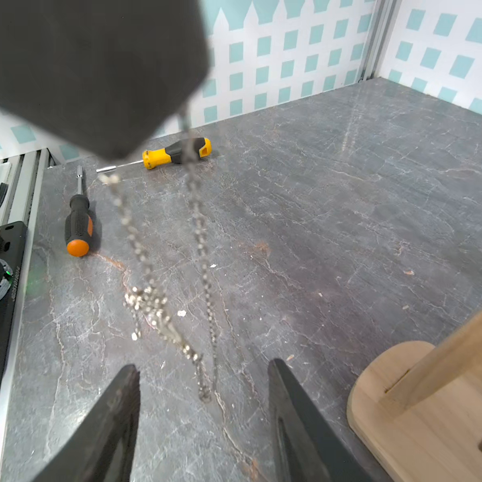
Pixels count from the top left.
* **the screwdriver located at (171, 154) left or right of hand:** left
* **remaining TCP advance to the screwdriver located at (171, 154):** 36.8 centimetres
